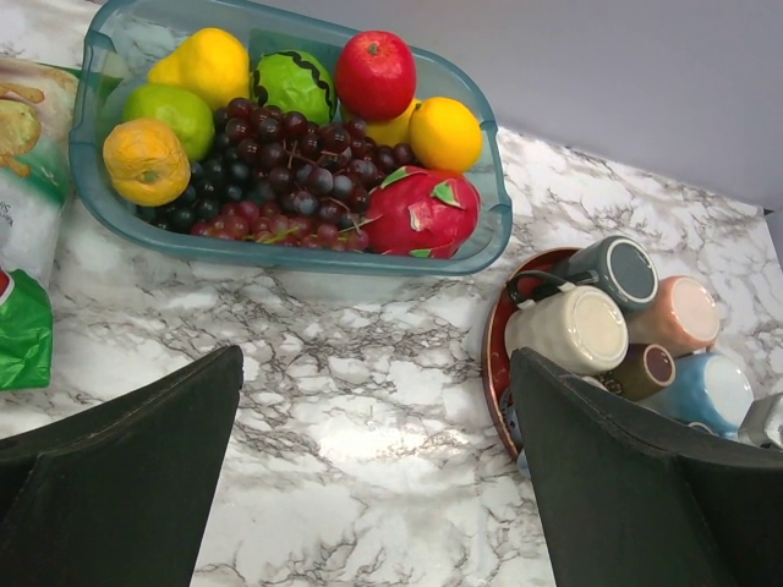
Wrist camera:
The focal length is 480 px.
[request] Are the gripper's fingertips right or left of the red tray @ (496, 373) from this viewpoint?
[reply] left
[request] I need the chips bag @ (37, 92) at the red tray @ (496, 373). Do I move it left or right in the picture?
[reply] right
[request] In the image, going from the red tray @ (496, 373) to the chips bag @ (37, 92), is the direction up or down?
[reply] up
